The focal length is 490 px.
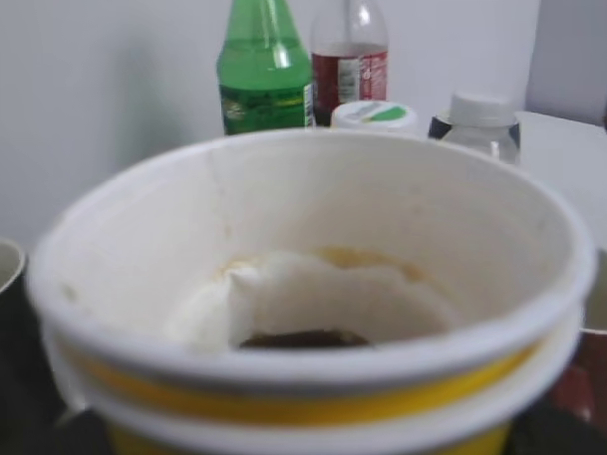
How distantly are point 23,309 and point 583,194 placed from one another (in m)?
0.500

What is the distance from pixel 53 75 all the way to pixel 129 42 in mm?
57

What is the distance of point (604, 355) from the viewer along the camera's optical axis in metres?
0.200

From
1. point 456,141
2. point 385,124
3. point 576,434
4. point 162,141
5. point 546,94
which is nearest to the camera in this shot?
point 576,434

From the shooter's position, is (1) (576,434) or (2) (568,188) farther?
(2) (568,188)

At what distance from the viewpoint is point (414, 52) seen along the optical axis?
0.558 metres

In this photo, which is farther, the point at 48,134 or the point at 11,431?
the point at 48,134

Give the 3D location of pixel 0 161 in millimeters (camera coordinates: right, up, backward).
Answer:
(-199, 43, -326)

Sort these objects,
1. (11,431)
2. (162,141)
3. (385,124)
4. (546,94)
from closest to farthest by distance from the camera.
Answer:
(385,124) < (11,431) < (162,141) < (546,94)

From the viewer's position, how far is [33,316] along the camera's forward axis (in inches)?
9.89

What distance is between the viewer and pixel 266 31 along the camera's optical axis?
0.292 m

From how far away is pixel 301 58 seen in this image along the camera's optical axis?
30.2 cm

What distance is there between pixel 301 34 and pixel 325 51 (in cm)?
8.8

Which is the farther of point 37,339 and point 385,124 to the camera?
point 37,339

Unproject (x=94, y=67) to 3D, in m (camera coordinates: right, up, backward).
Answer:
(-0.145, 0.112, -0.342)

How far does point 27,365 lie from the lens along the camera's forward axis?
248mm

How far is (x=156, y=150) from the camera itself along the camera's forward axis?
39.7cm

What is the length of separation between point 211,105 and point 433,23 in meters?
0.301

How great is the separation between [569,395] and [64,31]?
0.349 m

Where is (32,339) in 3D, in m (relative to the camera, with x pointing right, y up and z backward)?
(-0.135, -0.055, -0.249)

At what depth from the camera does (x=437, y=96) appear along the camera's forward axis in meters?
0.620

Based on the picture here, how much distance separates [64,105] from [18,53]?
42mm

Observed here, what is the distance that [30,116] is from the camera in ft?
1.075
